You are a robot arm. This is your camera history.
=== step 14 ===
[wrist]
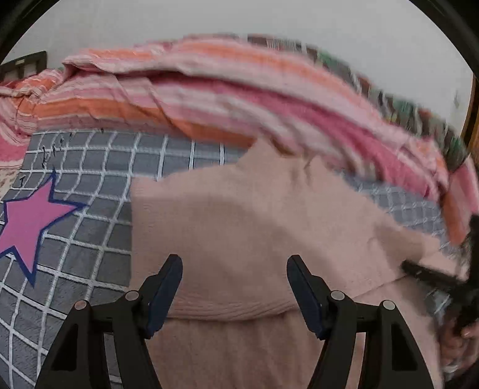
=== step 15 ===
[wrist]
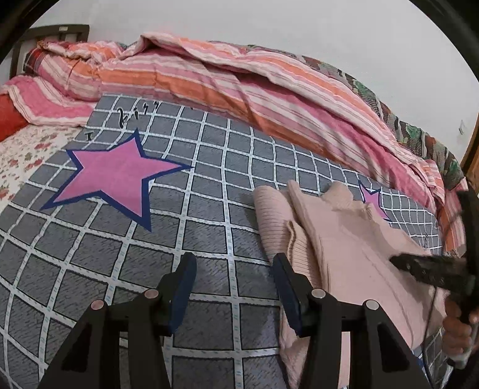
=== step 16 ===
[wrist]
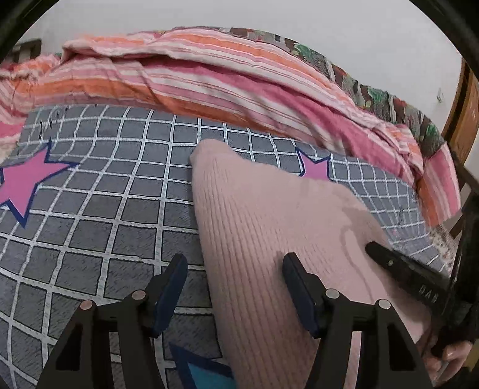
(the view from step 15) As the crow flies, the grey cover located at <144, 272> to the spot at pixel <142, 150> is 184 mm.
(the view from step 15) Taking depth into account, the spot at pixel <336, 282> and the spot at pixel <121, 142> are 313 mm apart.
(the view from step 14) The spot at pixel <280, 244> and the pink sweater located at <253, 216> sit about 42 mm from each other.
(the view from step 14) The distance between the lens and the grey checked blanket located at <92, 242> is 143 mm.
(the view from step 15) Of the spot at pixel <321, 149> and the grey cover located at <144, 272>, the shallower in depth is the grey cover located at <144, 272>.
